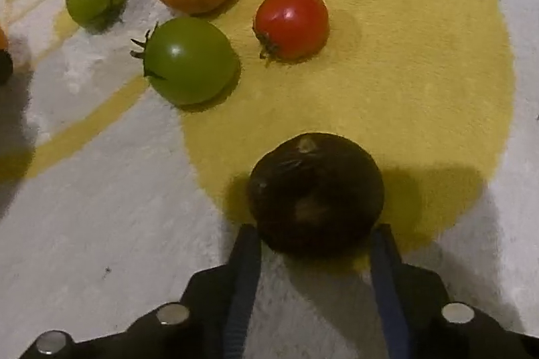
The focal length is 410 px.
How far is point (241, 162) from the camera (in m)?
0.148
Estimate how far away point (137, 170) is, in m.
0.155
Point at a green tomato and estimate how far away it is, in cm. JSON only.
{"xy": [191, 59], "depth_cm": 13.8}
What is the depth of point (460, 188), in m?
0.128
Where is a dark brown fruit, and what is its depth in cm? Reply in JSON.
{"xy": [314, 192], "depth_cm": 11.4}
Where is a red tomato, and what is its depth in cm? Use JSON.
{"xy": [291, 29], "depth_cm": 14.3}
